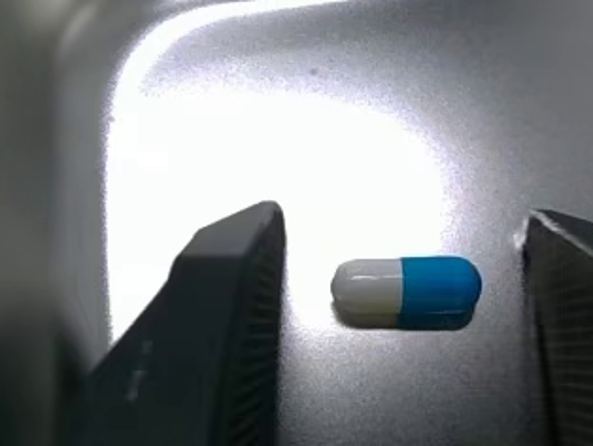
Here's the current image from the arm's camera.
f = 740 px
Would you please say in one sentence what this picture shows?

A blue and white capsule lies on a shiny grey surface between two dark gripper fingers.

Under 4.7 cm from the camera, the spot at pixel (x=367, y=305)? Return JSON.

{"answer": false}

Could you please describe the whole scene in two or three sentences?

A close-up view shows a single capsule, white on the left half and blue on the right, resting on a smooth grey surface. Dark, ridged gripper fingers are visible on either side of it. A very bright patch of light reflects off the surface behind it.

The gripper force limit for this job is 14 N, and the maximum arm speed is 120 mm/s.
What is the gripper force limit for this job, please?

The gripper force limit for this job is 14 N.

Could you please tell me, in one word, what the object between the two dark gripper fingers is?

Capsule

